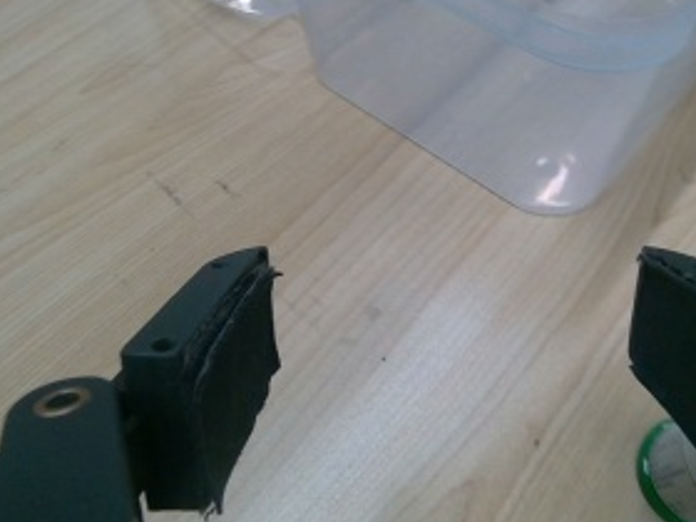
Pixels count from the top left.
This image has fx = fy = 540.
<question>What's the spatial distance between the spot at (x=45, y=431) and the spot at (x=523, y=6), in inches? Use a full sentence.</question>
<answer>A string stretched from the spot at (x=45, y=431) to the spot at (x=523, y=6) would measure 6.5 inches.</answer>
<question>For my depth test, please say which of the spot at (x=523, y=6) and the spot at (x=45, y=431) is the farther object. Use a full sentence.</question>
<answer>Comparing the spot at (x=523, y=6) with the spot at (x=45, y=431), the object at greater depth is the spot at (x=523, y=6).</answer>
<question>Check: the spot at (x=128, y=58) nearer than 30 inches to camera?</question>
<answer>Yes</answer>
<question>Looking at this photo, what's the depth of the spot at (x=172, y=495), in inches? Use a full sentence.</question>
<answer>The spot at (x=172, y=495) is at a depth of 2.9 inches.</answer>
